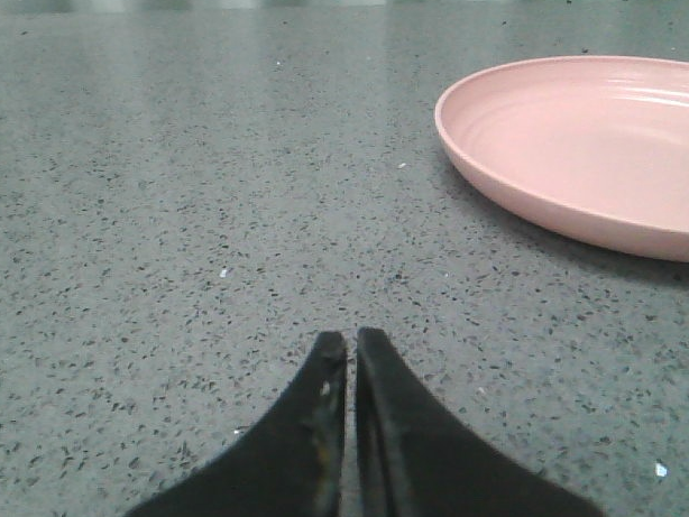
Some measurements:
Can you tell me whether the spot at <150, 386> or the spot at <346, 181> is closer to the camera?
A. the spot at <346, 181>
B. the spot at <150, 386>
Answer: B. the spot at <150, 386>
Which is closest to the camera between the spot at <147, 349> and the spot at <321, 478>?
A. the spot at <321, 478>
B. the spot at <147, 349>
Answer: A. the spot at <321, 478>
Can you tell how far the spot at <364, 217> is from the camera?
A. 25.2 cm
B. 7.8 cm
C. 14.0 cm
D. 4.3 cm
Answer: A. 25.2 cm
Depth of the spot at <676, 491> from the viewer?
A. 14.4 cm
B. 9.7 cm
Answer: A. 14.4 cm
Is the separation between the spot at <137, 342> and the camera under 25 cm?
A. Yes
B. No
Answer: A. Yes
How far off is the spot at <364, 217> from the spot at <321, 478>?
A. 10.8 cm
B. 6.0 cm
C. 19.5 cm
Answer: C. 19.5 cm
